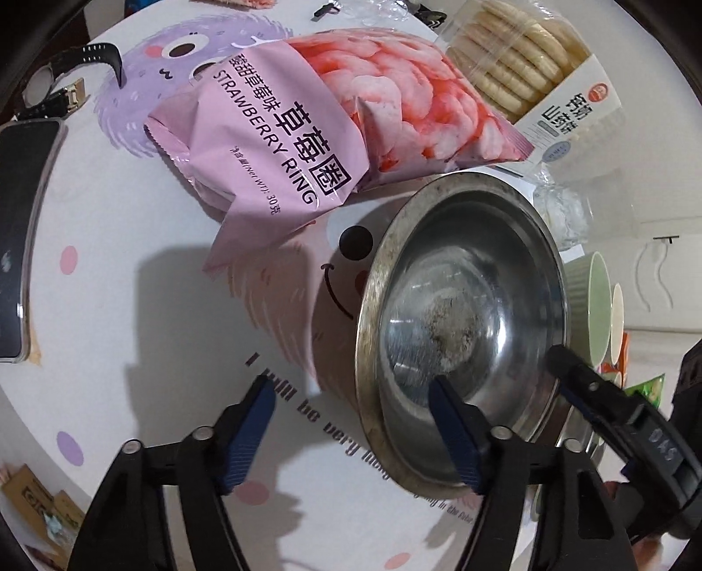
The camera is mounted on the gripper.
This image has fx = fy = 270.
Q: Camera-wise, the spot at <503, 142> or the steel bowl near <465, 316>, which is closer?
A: spot at <503, 142>
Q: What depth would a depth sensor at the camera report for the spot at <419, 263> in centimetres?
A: 15.6
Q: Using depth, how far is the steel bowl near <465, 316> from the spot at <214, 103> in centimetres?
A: 18.5
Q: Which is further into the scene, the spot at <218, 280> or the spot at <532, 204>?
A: spot at <532, 204>
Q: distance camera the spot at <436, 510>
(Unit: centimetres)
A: 18.0
